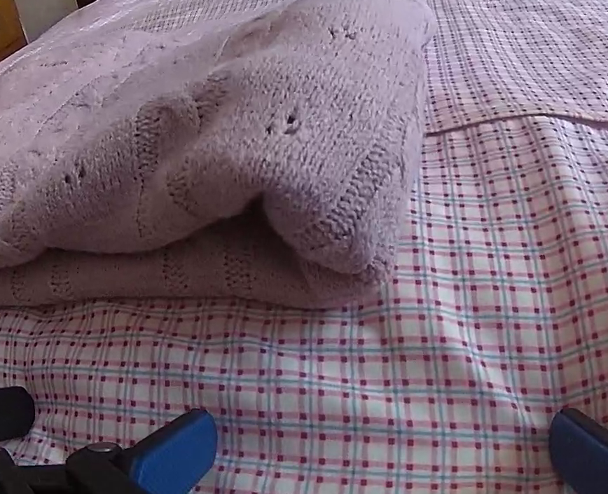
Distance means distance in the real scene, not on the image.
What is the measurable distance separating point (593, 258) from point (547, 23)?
283 mm

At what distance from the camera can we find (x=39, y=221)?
17.0 centimetres

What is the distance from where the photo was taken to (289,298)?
0.564 ft

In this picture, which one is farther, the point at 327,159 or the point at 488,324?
the point at 488,324

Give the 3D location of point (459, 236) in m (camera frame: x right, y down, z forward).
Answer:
(0.060, -0.005, 0.196)

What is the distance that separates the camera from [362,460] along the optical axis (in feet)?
0.487

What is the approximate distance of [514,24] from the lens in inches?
14.54

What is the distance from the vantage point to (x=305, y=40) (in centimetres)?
15.3

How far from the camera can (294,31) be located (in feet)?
0.525

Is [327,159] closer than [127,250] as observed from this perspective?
Yes

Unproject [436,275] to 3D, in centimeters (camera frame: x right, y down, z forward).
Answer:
(4.7, 1.0, 18.4)

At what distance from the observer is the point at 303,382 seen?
16.5 cm

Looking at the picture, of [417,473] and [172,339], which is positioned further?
[172,339]

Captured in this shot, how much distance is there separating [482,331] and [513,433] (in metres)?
0.038

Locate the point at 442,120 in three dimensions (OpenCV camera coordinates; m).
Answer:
(0.070, -0.066, 0.260)

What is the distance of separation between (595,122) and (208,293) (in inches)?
8.24

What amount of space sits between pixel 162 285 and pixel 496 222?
130 millimetres

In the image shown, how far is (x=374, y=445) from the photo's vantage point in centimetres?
14.9

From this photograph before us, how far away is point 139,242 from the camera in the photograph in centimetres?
16.5

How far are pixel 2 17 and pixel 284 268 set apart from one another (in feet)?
9.756

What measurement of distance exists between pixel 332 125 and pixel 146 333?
0.103 meters
